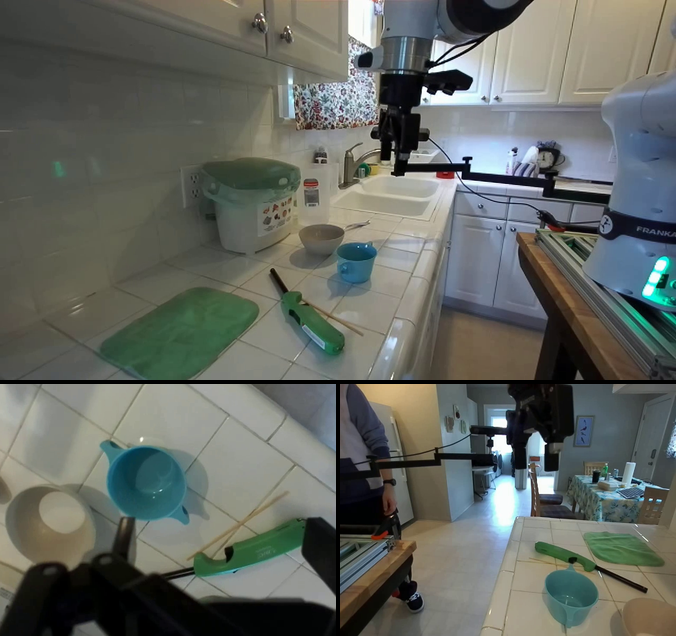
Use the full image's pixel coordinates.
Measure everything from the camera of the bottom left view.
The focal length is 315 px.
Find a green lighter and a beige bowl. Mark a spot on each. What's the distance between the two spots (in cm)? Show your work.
Green lighter: pixel (263, 548), depth ≈ 44.3 cm
Beige bowl: pixel (50, 522), depth ≈ 48.2 cm
Difference in the image plane ≈ 31.4 cm
Depth difference = 48.2 − 44.3 = 3.9 cm
Straight-line distance = √(difference in the image plane² + depth difference²) = √(31.4² + 3.9²) = 31.6 cm
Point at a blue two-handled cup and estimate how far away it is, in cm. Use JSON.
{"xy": [147, 484], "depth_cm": 44.2}
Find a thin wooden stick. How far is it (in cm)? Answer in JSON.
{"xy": [241, 523], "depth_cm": 45.6}
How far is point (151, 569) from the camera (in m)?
0.50
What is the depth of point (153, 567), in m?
0.50
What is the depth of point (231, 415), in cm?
40.3
